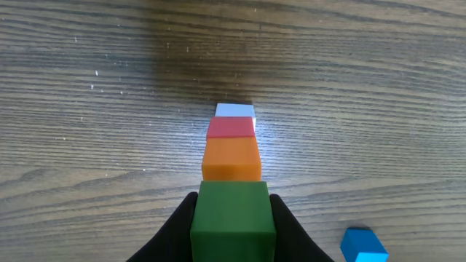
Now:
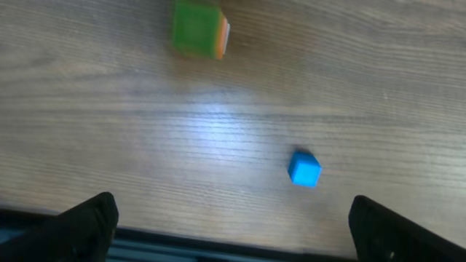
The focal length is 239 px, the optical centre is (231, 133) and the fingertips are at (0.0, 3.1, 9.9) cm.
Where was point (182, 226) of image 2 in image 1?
out of view
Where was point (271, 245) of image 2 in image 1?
out of view
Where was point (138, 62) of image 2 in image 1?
[144, 160]
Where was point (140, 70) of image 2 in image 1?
[147, 169]
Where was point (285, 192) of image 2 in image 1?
out of view
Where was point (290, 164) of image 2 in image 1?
[343, 242]
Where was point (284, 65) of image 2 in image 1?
[329, 140]
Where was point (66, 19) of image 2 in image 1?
[48, 126]
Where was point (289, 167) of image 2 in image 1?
[342, 245]
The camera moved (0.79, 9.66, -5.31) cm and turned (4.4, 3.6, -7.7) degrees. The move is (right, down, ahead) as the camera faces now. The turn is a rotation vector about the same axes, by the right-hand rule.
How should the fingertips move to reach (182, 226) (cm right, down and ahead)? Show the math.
Match in image 1: out of view, so can't triangulate
Estimated depth ≈ 30.7 cm
Right of the camera = (x - centre x) * depth / focal length = (182 - 231) * 30.7 / 239 = -6.3 cm
Down from the camera = (y - centre y) * depth / focal length = (226 - 133) * 30.7 / 239 = 11.9 cm
From the fingertips = (right, down, depth) - fingertips = (-6.3, 11.9, 30.7) - (0.0, 3.1, 9.9) = (-6.3, 8.8, 20.8) cm
Would closing now pinch that exact spot? no
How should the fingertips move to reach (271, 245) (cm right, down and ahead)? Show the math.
Match in image 1: out of view, so can't triangulate
Estimated depth ≈ 32.0 cm
Right of the camera = (x - centre x) * depth / focal length = (271 - 231) * 32.0 / 239 = 5.4 cm
Down from the camera = (y - centre y) * depth / focal length = (245 - 133) * 32.0 / 239 = 15.0 cm
From the fingertips = (right, down, depth) - fingertips = (5.4, 15.0, 32.0) - (0.0, 3.1, 9.9) = (5.4, 11.9, 22.1) cm
Would closing now pinch that exact spot? no
